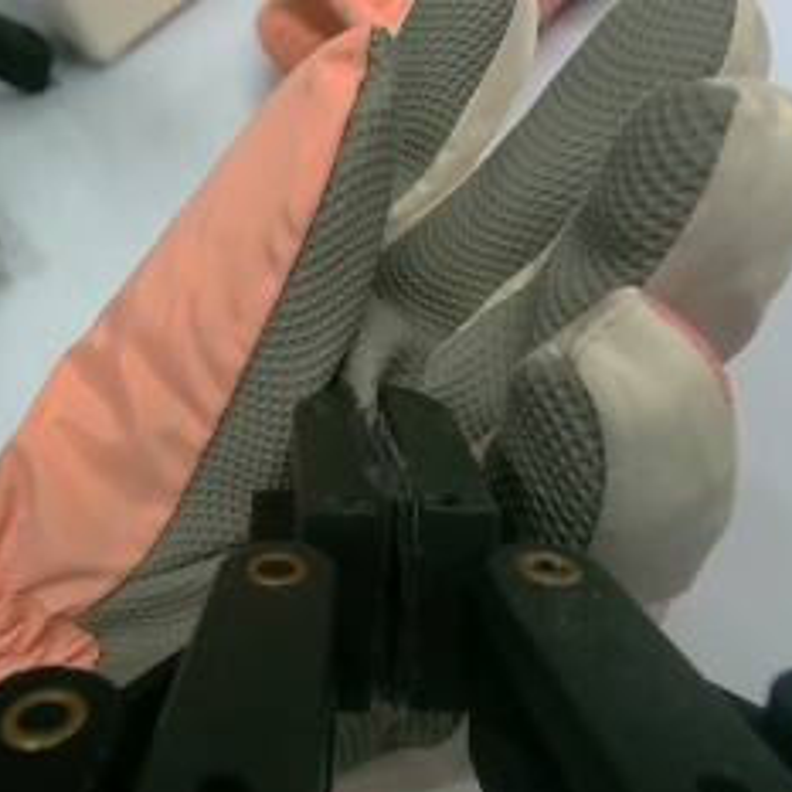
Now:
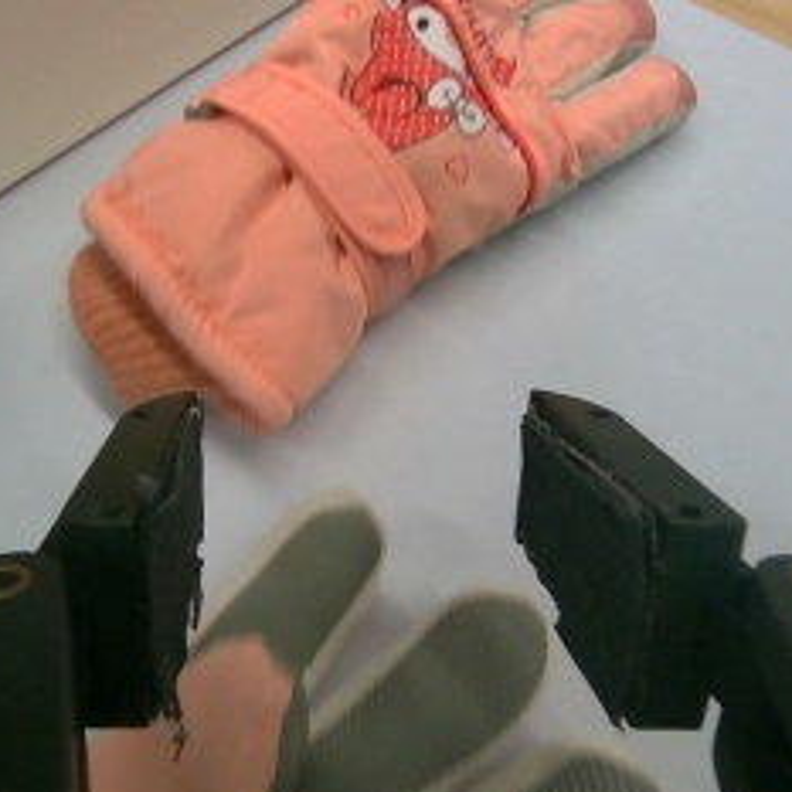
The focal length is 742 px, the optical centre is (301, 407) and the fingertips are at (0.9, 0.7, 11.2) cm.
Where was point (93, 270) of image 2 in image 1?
[279, 7]
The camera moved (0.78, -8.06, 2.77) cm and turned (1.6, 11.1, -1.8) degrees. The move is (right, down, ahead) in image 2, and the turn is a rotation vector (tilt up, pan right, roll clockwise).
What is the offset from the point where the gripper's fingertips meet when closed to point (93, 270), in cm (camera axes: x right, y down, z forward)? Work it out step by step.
In image 1: (279, 7)
Lens distortion: small
Corrected for the turn = (279, 7) rotated by (-1.6, -11.1, 1.8) degrees = (146, 22)
Parallax in y = 22 - 270 = -248 px
Pixels from centre = 22 - 407 = -385 px
Depth = (focal length × move down - pixels from centre × move ahead) / parallax = (742 × (-8.06) - (-385) × 2.77) / (-248) = (-5980.52 - (-1066.45)) / (-248) = -4914.07 / (-248) = 19.8 cm
Right of the camera = (x - centre x) × depth / focal length = (93 - 301) × 19.8 / 742 = -5.6 cm
Down from the camera = (y - centre y) × depth / focal length = (270 - 407) × 19.8 / 742 = -3.7 cm
From the fingertips = (right, down, depth) - fingertips = (-5.6, -3.7, 19.8) - (0.9, 0.7, 11.2) = (-6.5, -4.4, 8.6) cm
Between the fingers? no
